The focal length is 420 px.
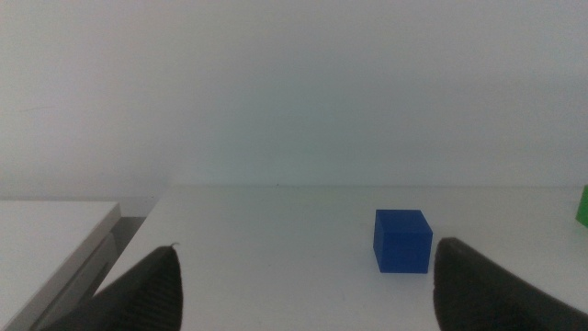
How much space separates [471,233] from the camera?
1.733 ft

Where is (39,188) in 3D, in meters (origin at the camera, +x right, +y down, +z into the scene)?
(-0.400, 0.035, 0.657)

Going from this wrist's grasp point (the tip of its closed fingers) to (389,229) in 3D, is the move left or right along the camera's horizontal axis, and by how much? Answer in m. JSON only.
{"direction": "right", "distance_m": 0.097}

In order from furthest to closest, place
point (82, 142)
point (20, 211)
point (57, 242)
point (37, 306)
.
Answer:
1. point (82, 142)
2. point (20, 211)
3. point (57, 242)
4. point (37, 306)

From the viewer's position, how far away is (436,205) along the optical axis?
0.598 meters

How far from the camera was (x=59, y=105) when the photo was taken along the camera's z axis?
1.995ft

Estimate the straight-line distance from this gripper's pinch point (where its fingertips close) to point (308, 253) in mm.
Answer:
375

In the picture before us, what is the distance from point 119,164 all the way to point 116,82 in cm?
12.7

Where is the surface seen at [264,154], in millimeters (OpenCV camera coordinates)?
(-45, -18, 637)

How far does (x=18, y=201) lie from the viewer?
0.601 meters

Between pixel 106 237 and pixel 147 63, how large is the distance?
246mm

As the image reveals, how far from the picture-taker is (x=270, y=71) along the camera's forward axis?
590 millimetres

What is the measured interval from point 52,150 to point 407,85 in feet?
1.762

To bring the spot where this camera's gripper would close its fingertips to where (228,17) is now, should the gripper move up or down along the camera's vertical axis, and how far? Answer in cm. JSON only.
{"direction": "up", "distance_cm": 23.1}

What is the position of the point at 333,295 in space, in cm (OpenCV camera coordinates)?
(4.1, 13.1, 41.9)

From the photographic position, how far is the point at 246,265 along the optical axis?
46.4 centimetres

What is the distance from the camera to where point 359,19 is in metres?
0.566

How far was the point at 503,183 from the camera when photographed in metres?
0.655

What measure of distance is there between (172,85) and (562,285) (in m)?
0.539

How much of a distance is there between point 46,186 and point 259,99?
1.197 ft

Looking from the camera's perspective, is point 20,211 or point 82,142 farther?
point 82,142

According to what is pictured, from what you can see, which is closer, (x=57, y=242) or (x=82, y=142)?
(x=57, y=242)

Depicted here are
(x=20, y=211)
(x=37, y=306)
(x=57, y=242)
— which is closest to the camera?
(x=37, y=306)

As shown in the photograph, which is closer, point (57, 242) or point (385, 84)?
point (57, 242)

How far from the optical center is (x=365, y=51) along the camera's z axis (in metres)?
0.581

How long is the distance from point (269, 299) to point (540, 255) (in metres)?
0.319

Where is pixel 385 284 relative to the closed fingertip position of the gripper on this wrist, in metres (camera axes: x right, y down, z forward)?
(0.092, 0.093, 0.315)
